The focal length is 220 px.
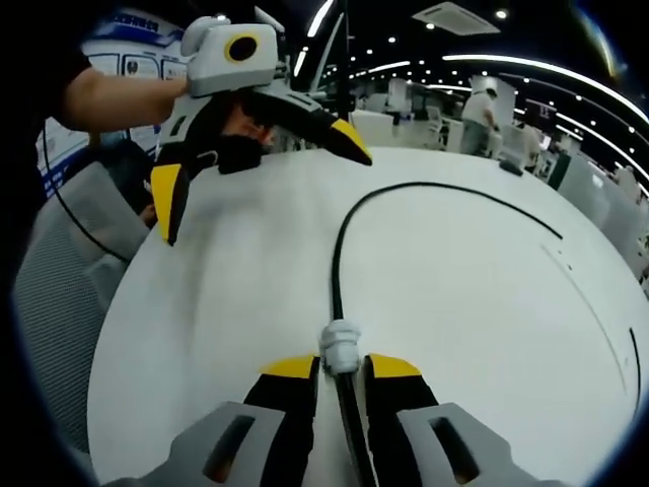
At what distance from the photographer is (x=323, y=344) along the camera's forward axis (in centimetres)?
11.4

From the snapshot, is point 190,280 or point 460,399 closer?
point 460,399

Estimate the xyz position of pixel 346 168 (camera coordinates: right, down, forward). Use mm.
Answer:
(26, -155, 383)

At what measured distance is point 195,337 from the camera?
127 mm

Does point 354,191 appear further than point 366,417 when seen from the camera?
Yes

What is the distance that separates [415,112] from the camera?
14.240 feet

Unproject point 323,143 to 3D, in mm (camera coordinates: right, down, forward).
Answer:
(-8, -97, 175)

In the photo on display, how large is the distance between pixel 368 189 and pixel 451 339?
9.52 inches

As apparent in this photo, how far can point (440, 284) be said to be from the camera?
0.545 ft

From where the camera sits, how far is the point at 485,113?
7.172ft

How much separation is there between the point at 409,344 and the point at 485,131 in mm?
3944

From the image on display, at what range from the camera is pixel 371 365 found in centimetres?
9.6

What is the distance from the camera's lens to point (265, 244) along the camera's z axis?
0.693 feet

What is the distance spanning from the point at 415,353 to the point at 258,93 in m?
0.24

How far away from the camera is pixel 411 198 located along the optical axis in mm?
290

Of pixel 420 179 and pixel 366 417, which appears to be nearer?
pixel 366 417

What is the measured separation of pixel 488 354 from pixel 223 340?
0.626 ft
